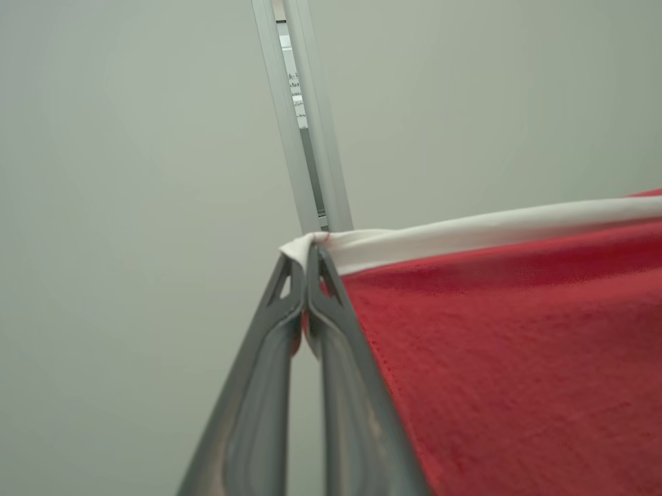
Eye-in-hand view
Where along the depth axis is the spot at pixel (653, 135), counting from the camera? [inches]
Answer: 27.2 inches
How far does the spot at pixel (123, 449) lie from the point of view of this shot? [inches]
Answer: 16.7 inches
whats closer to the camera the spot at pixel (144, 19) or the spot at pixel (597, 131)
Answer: the spot at pixel (144, 19)
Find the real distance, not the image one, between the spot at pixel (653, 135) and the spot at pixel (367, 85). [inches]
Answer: 23.7 inches
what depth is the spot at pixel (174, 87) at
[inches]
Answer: 16.9 inches
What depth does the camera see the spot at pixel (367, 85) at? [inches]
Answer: 20.5 inches
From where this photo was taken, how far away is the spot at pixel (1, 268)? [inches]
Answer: 14.4 inches
